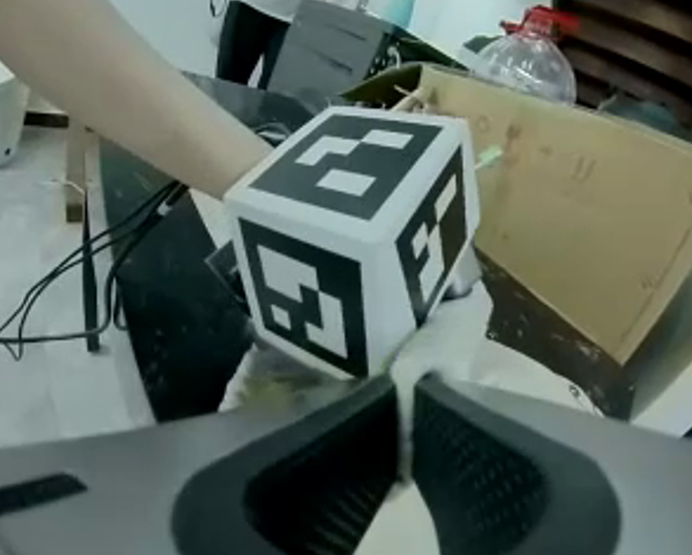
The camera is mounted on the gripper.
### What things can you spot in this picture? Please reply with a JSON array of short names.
["cube with black and white markers", "cardboard box", "clear plastic bottle with a red top", "person's arm", "black cables", "gripper fingers", "person's legs in dark pants"]

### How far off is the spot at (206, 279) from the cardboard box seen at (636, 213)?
0.474 m

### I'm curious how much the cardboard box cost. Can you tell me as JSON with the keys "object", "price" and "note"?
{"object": "cardboard box", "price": null, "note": "The price can't be told from the photo."}

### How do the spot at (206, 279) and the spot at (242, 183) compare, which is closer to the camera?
The spot at (242, 183)

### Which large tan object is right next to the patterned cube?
A cardboard box

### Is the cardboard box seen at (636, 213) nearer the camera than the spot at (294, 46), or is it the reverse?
The cardboard box seen at (636, 213)

